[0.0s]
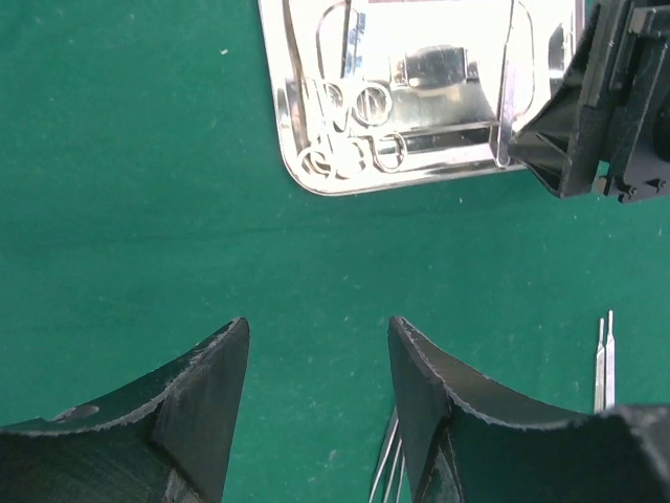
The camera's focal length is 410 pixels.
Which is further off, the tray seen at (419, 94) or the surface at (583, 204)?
The surface at (583, 204).

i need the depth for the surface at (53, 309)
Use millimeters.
About 259 mm.

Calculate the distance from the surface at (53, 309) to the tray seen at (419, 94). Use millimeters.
About 288 mm.

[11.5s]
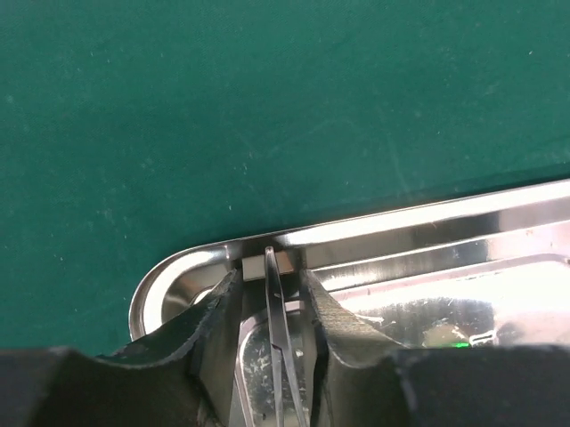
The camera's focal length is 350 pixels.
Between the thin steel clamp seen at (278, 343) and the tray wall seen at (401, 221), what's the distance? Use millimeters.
About 76 mm.

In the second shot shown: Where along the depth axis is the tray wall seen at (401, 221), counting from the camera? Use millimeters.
About 150 mm.

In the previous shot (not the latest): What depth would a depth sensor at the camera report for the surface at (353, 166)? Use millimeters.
About 293 mm.

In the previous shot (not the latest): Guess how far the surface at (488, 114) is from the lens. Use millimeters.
About 314 mm.

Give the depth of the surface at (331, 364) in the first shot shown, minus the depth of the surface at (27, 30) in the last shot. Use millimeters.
186 mm.

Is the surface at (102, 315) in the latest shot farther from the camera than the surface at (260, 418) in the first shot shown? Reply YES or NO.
NO.

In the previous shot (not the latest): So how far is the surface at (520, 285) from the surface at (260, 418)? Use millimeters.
About 239 mm.

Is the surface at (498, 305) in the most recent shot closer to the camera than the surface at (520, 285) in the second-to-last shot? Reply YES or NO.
YES.

